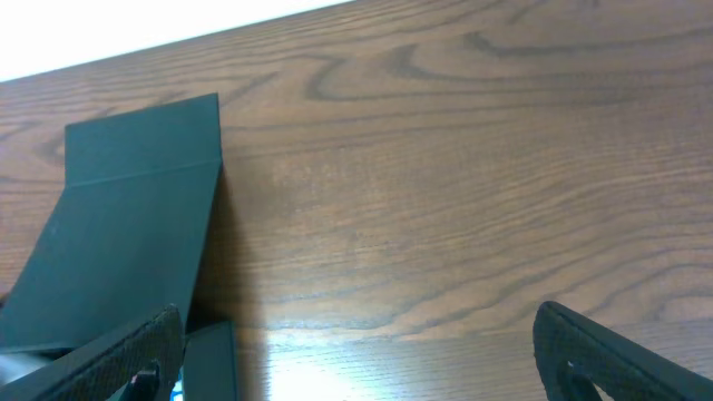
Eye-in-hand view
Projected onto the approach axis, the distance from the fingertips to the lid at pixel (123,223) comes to 25 centimeters.
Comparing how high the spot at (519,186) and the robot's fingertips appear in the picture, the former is higher.
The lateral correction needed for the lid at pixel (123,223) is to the left.
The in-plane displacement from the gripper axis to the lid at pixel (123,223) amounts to 24 centimeters to the left and 10 centimeters down.
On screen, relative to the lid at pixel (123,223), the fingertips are lower.
